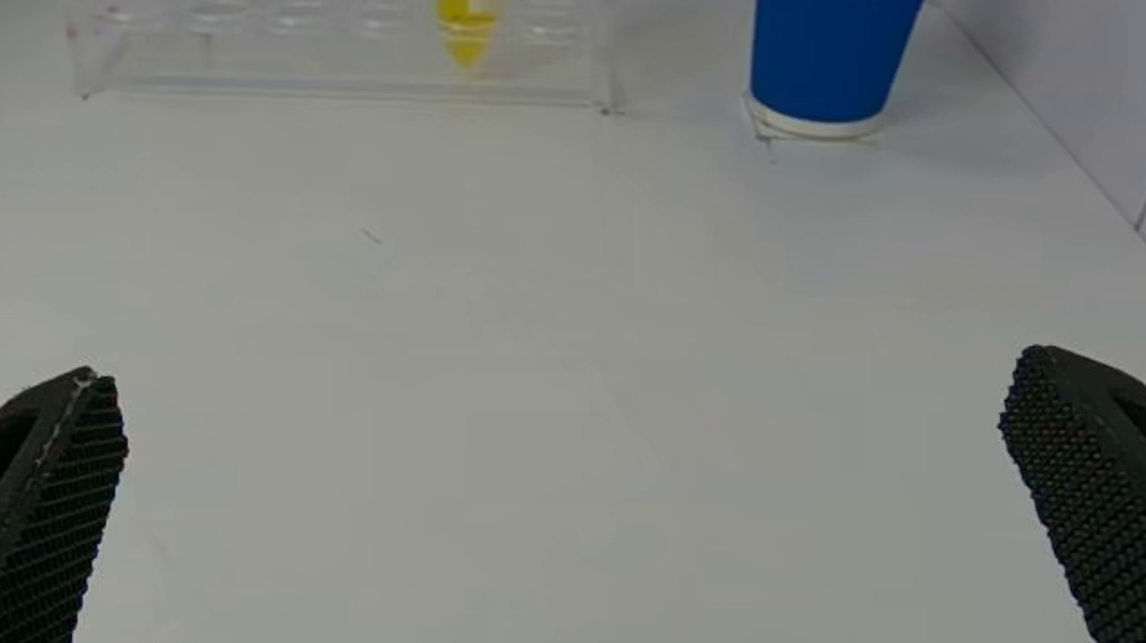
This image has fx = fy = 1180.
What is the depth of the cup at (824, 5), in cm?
46.5
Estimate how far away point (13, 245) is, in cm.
41.4
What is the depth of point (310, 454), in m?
0.332
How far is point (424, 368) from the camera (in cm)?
36.6
